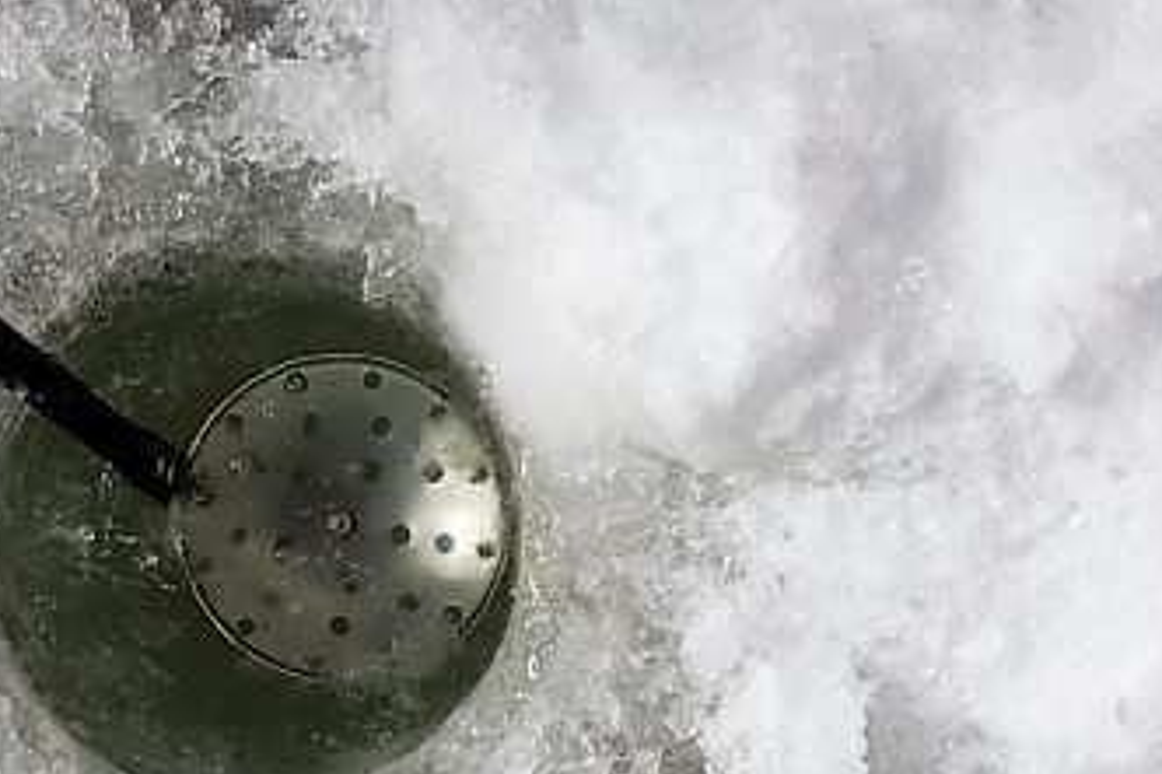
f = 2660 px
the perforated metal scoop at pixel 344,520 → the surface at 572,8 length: 21 cm
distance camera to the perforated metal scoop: 100 cm
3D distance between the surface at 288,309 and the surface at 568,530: 14 cm
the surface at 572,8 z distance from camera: 100 cm
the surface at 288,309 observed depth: 102 cm
